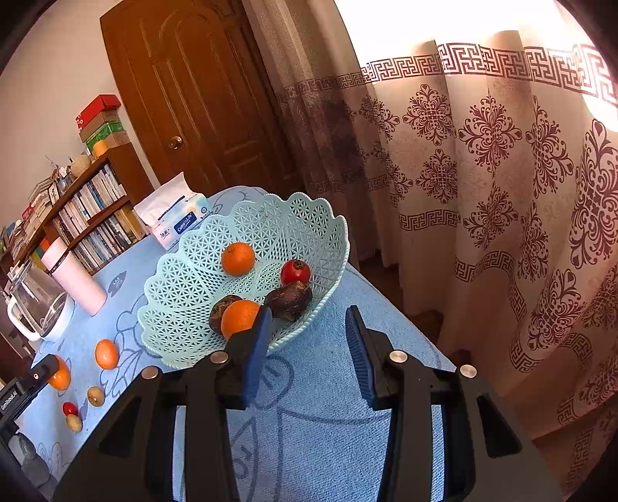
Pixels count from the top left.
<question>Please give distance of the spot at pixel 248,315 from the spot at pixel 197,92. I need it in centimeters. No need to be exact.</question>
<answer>It comes to 127 centimeters.</answer>
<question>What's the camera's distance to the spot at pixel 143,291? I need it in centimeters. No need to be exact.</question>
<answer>Estimated at 31 centimeters.</answer>
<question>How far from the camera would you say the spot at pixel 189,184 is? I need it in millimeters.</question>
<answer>Close to 1188 millimeters.</answer>
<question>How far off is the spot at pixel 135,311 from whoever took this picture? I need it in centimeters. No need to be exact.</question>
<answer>Its depth is about 28 centimeters.</answer>
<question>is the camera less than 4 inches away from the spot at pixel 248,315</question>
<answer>No.</answer>
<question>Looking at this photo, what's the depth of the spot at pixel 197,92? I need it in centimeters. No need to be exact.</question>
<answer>Roughly 93 centimeters.</answer>
